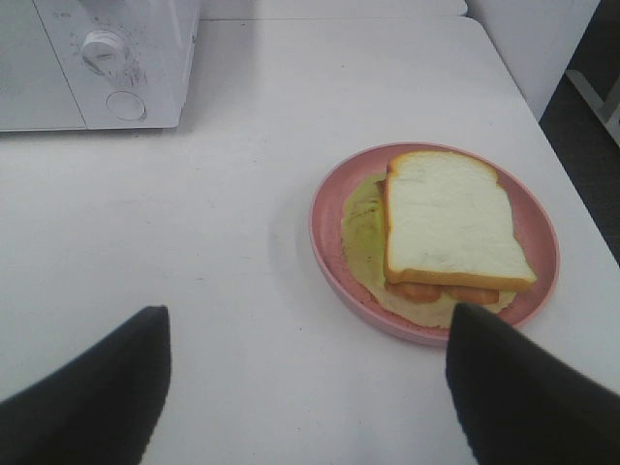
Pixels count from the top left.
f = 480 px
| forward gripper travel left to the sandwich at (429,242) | 24.0 centimeters |
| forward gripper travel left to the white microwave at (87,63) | 34.8 centimeters |
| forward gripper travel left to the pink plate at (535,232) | 28.8 centimeters |
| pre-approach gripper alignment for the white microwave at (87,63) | 18.6 centimeters left, 4.3 centimeters up |
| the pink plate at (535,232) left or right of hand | Right |
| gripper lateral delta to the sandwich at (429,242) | 9.8 centimeters right |
